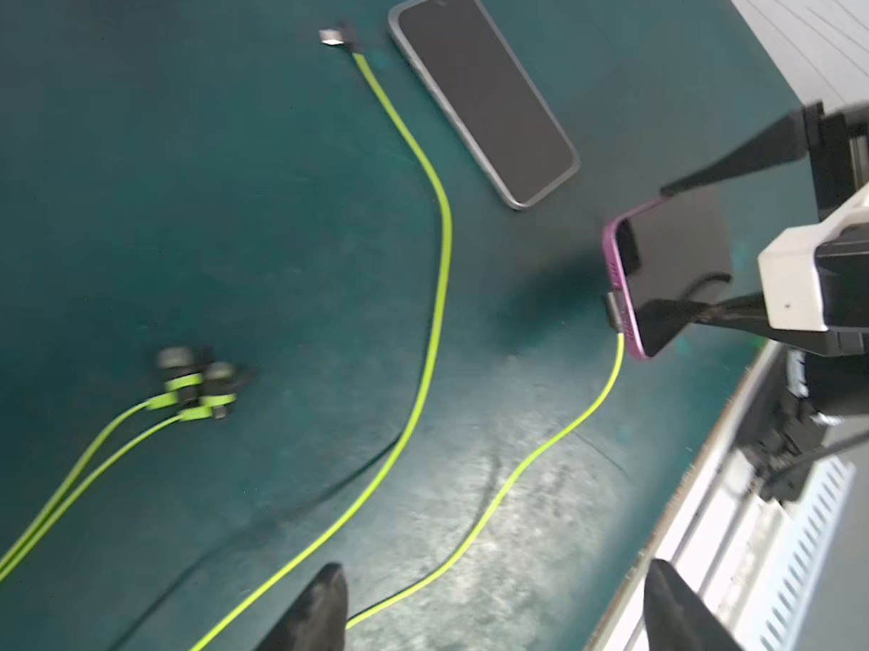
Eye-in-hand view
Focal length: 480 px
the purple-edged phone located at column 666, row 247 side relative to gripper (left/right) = right
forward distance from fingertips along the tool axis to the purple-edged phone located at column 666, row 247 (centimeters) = 20.3
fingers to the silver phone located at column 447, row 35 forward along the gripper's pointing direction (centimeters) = 31.7
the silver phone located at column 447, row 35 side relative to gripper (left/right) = left
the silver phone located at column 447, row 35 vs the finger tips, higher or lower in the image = higher
